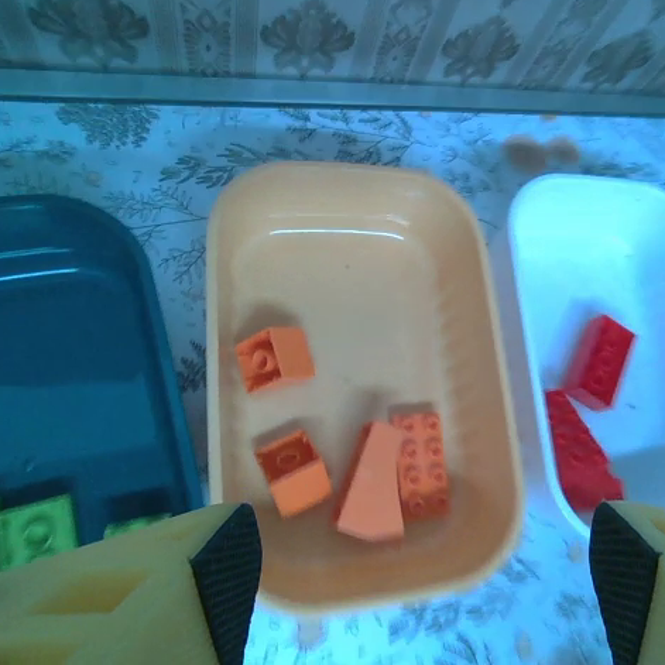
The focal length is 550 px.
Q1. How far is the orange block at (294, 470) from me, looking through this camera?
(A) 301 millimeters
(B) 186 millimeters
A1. A

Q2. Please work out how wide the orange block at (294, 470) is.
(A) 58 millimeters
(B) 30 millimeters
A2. B

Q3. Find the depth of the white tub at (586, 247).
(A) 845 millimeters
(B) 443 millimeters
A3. B

